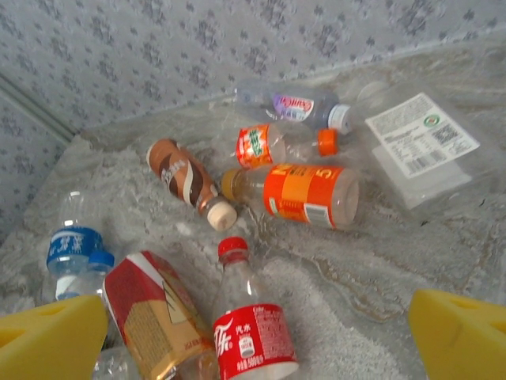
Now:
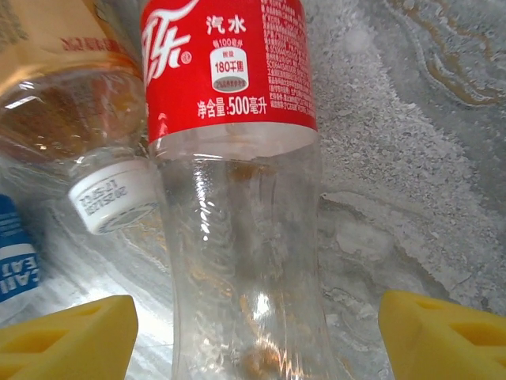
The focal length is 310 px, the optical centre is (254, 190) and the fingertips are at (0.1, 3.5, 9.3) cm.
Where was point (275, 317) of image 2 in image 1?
out of view
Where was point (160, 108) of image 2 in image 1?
[224, 368]
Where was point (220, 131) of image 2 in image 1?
[246, 374]
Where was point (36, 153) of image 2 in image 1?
out of view
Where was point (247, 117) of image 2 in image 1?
[256, 366]
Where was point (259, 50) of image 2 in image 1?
[257, 335]
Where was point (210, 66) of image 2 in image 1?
[239, 347]
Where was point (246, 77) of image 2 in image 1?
[253, 348]
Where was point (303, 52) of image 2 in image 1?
[277, 327]
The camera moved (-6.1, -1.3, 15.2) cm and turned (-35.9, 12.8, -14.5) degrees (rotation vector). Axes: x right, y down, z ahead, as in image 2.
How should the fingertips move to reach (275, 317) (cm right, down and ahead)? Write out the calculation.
Same point in image 1: out of view, so can't triangulate
Depth by eye ≈ 13.4 cm
Right of the camera = (x - centre x) * depth / focal length = (275 - 254) * 13.4 / 310 = 0.9 cm
Down from the camera = (y - centre y) * depth / focal length = (317 - 190) * 13.4 / 310 = 5.5 cm
Offset = (right, down, depth) - fingertips = (0.9, 5.5, 13.4) - (0.1, 3.5, 9.3) = (0.8, 2.0, 4.1) cm
Is that point where the fingertips would close? no
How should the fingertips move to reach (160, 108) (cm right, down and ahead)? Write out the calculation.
Same point in image 1: (224, 368)
Lens distortion: small, but the shift is too small to rely on once the turn is undone
Depth by eye ≈ 9.2 cm
Right of the camera = (x - centre x) * depth / focal length = (160 - 254) * 9.2 / 310 = -2.8 cm
Down from the camera = (y - centre y) * depth / focal length = (108 - 190) * 9.2 / 310 = -2.4 cm
Offset = (right, down, depth) - fingertips = (-2.8, -2.4, 9.2) - (0.1, 3.5, 9.3) = (-2.9, -5.9, -0.1) cm
Is that point where the fingertips would close? no
